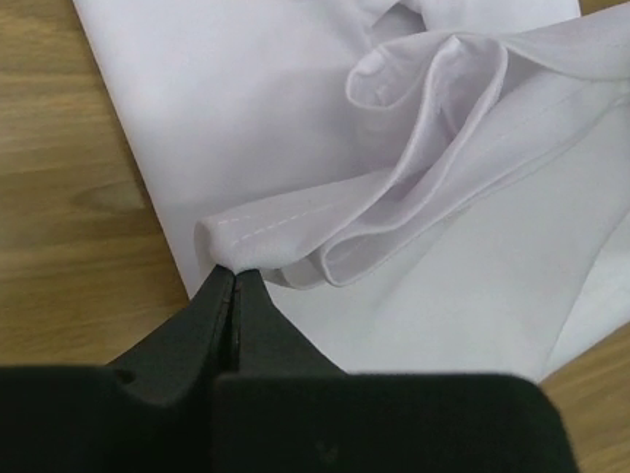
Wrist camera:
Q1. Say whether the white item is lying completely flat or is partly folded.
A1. It is partly folded, with raised, gathered folds across it.

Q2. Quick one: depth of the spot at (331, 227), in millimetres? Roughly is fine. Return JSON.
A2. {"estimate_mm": 146}

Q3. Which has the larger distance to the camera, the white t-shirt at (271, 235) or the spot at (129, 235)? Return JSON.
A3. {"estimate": "spot at (129, 235)"}

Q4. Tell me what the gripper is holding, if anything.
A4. The gripper is pinching a fold of white cloth between its dark fingertips.

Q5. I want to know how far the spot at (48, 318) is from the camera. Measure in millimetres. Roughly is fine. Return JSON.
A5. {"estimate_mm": 188}

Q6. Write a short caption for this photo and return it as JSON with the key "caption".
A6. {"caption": "A dark gripper pinching a fold of white fabric on a wooden surface"}

